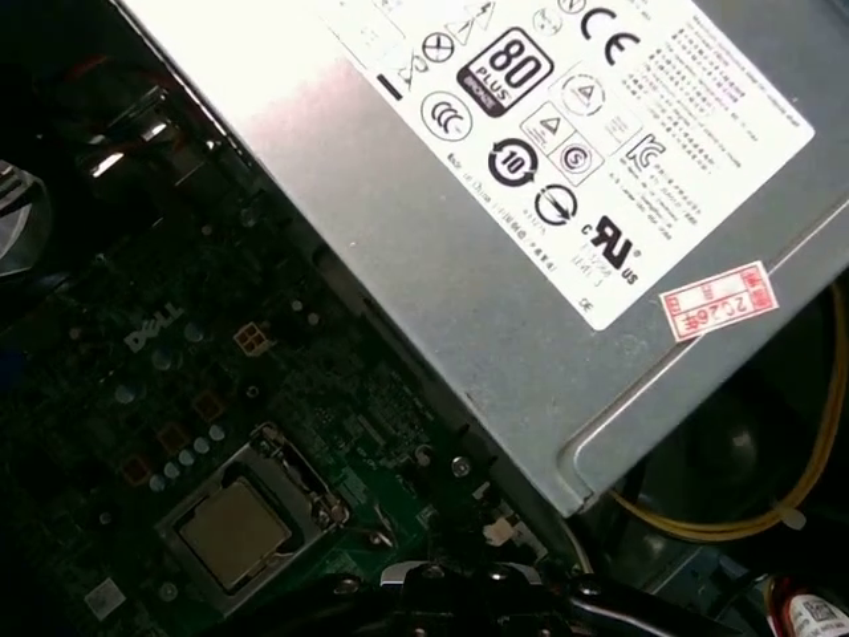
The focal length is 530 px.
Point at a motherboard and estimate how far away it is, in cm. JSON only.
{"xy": [219, 441], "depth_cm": 20.4}
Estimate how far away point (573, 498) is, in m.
0.069
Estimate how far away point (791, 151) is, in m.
0.073
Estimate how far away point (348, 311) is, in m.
0.214
